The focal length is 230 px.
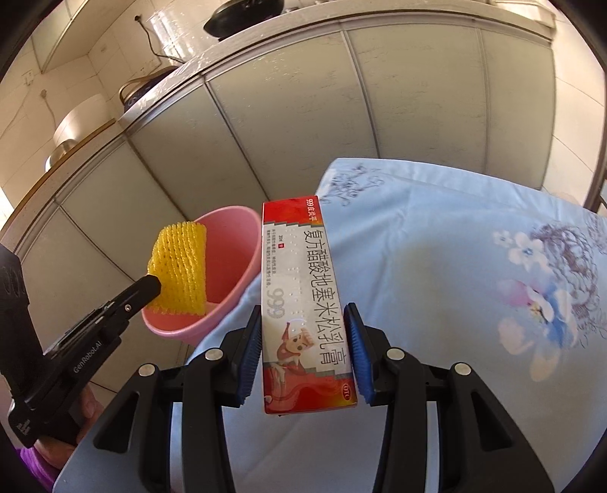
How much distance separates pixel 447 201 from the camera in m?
0.218

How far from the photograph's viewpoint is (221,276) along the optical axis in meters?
0.435

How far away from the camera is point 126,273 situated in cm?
57.4

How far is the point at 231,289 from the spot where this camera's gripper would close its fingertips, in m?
0.360

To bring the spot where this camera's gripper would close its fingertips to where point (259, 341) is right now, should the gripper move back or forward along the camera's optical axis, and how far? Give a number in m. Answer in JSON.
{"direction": "back", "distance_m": 0.027}

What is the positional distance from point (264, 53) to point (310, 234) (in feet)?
1.889

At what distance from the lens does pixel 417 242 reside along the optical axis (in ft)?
0.684

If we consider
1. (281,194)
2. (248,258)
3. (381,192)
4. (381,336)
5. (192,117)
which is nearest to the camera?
(381,336)

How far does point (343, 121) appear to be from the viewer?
57.0 centimetres

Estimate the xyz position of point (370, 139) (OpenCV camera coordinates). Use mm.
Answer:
(192, -319, 605)

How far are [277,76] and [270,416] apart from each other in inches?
26.38

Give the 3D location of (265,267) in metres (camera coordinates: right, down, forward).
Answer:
(-0.021, 0.010, 0.129)

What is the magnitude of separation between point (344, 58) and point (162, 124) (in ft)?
1.898

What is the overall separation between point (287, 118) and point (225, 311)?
556 millimetres

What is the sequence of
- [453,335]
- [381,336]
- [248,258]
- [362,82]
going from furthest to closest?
[362,82]
[248,258]
[453,335]
[381,336]

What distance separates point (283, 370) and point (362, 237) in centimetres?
17.0

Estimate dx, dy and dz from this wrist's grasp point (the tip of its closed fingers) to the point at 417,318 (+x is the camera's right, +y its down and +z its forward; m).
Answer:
(0.089, 0.018, 0.036)

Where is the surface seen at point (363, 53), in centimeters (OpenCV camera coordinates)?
(14.6, -48.9, 41.4)

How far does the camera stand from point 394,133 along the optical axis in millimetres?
579

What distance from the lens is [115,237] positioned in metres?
0.546

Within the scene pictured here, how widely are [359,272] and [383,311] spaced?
4.6 centimetres

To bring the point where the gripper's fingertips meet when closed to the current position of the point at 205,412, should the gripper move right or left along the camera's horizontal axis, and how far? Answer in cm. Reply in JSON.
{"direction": "left", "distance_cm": 2.9}

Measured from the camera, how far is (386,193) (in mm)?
251

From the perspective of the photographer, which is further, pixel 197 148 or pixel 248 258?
pixel 197 148

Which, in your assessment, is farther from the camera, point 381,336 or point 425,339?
point 425,339

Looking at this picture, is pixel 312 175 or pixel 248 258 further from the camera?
pixel 312 175

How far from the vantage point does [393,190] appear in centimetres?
25.0
